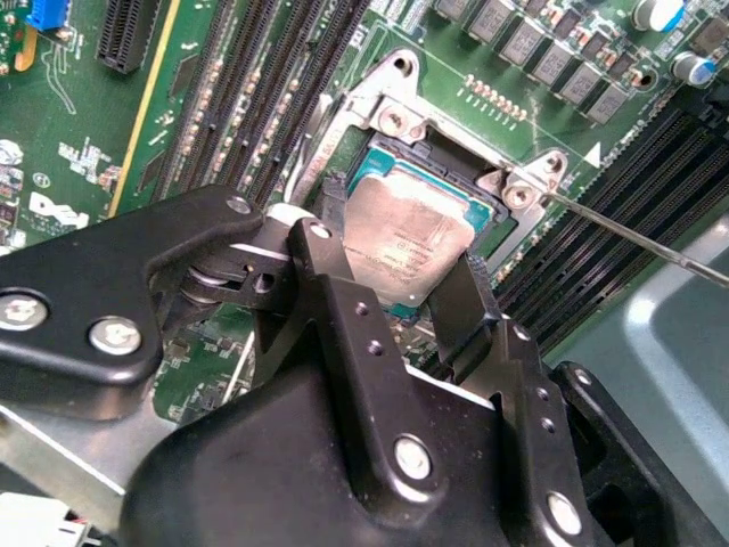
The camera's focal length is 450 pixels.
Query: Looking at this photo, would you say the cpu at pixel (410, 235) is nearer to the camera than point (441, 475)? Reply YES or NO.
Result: NO.
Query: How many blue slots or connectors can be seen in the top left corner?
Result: One
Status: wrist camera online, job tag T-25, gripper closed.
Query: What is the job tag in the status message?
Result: T-25
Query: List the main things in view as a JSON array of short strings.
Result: ["robot gripper", "processor", "circuit board", "socket frame", "memory slots", "metal rod"]
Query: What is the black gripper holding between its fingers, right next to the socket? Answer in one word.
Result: CPU
